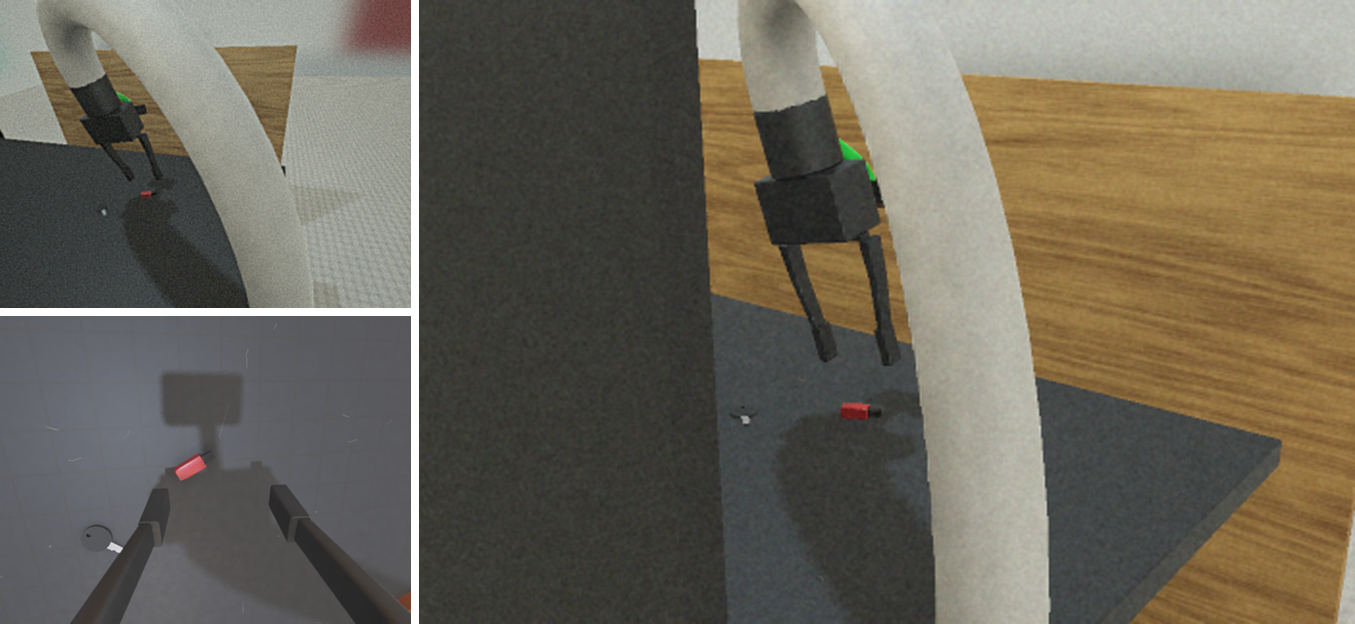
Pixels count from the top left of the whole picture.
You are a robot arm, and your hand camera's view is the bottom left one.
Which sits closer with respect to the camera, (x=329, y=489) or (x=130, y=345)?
(x=130, y=345)

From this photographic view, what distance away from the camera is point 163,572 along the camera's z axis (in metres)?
0.23

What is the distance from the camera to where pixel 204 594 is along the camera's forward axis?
0.25 m

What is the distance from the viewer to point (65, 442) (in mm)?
182

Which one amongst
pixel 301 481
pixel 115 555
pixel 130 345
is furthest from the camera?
pixel 301 481

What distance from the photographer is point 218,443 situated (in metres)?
0.21

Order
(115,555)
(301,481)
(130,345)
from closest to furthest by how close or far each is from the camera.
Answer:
(130,345)
(115,555)
(301,481)

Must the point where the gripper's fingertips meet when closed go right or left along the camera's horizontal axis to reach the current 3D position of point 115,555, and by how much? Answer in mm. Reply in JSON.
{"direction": "left", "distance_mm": 102}

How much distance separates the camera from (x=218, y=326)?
183mm

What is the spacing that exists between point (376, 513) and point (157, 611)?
0.969 ft

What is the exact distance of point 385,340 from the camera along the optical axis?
8.45 inches

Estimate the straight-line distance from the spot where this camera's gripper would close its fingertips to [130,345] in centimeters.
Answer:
14.3

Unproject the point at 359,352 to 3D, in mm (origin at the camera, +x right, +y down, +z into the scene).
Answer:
(154, -118, 212)

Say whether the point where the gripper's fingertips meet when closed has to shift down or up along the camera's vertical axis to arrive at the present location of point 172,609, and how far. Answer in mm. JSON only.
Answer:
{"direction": "down", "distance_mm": 143}

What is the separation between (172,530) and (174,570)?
0.05 metres

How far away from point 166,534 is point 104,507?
67 millimetres

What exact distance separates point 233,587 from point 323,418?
21.9 cm

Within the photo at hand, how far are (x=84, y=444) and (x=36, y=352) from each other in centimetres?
7.5

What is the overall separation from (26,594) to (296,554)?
29.4 centimetres

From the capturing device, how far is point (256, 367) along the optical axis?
0.20 meters

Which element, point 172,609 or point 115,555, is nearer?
point 115,555

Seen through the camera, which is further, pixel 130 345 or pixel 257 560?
pixel 257 560

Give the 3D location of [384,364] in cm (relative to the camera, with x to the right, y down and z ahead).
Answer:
(18.7, -11.0, 22.1)

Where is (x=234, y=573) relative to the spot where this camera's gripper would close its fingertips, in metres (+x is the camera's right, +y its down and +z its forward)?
(0.025, 0.103, 0.102)

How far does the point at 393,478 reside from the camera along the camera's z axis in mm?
261

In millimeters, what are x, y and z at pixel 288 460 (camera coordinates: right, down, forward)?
(90, -10, 228)

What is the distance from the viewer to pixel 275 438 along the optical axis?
218 millimetres
